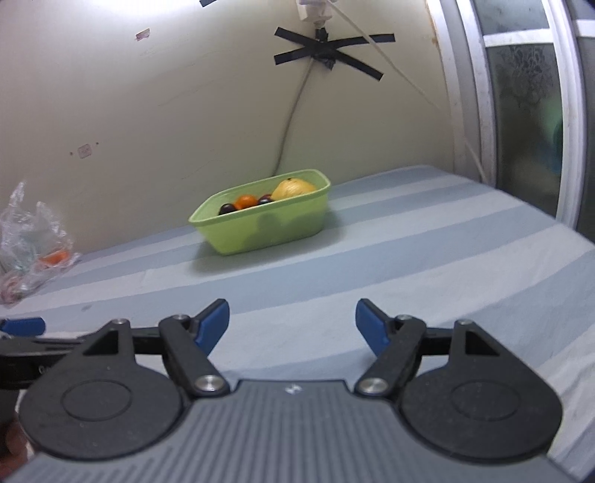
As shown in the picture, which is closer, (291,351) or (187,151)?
(291,351)

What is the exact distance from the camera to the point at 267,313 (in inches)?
8.36

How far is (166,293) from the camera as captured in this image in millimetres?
272

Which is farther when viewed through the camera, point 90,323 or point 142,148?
point 142,148

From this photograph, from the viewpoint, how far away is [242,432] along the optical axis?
4.1cm

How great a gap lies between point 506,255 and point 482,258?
1.01 inches

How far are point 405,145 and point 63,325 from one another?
2.089 ft

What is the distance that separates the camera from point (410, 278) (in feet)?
0.673

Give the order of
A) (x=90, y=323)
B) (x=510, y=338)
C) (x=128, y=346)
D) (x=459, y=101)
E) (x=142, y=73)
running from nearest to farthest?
1. (x=128, y=346)
2. (x=510, y=338)
3. (x=90, y=323)
4. (x=142, y=73)
5. (x=459, y=101)

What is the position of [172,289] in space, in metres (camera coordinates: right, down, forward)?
(-0.127, 0.057, 0.277)

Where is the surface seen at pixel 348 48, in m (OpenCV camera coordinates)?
(0.104, -0.336, 0.401)

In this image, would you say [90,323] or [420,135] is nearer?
[90,323]

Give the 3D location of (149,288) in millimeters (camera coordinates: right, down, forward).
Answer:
(-164, 60, 291)

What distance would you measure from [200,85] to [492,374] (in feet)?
1.677

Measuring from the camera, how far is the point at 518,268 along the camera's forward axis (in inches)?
6.71

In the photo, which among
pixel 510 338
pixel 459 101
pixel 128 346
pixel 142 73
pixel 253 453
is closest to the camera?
pixel 253 453

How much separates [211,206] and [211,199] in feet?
0.065

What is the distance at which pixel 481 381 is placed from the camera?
4.8 cm

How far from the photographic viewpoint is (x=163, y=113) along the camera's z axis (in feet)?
1.386

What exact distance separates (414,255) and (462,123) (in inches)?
15.47

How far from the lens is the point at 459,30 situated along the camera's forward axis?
0.340 metres

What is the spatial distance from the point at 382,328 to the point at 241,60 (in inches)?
18.46

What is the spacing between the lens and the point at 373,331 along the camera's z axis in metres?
0.102
